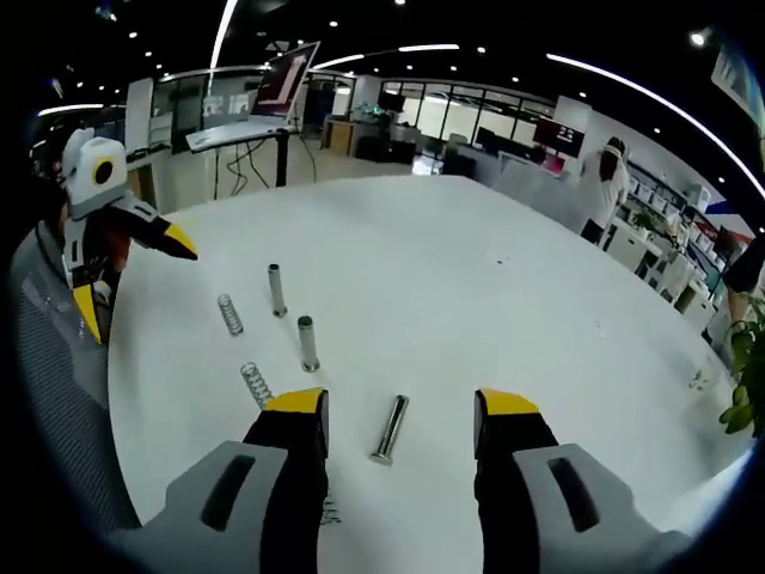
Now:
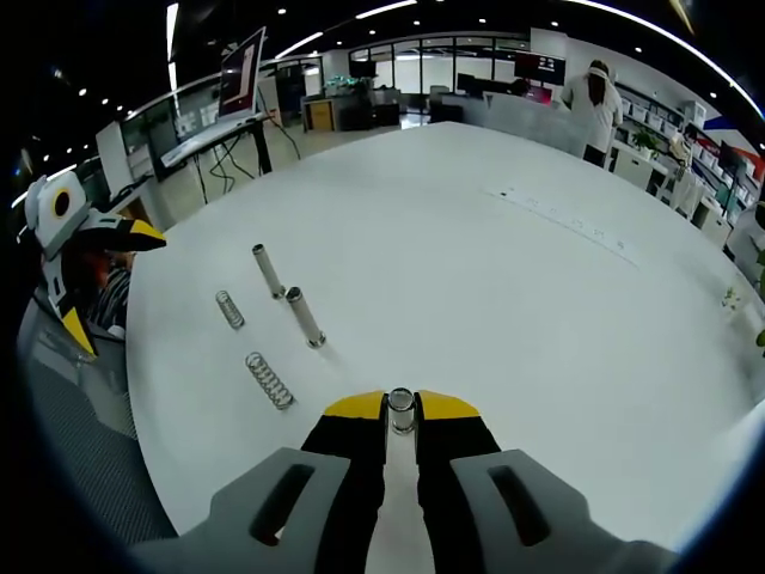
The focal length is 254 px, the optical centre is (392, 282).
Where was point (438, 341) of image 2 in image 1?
[420, 386]
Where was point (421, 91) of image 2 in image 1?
[440, 136]
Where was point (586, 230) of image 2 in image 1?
[569, 306]
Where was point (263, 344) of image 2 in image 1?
[258, 356]
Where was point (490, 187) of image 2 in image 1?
[489, 251]
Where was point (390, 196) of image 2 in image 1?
[396, 242]
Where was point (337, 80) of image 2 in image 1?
[364, 107]
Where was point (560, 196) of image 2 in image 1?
[551, 270]
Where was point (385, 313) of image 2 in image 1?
[377, 353]
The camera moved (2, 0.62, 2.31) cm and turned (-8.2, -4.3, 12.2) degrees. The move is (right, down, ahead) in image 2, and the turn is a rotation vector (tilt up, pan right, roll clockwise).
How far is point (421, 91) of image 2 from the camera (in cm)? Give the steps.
Same point in image 1: (440, 136)
Lens distortion: too large to triangulate
Depth ~ 395.6 cm
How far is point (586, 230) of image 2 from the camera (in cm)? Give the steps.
Same point in image 1: (569, 306)
Lens distortion: too large to triangulate
Depth ~ 30.3 cm
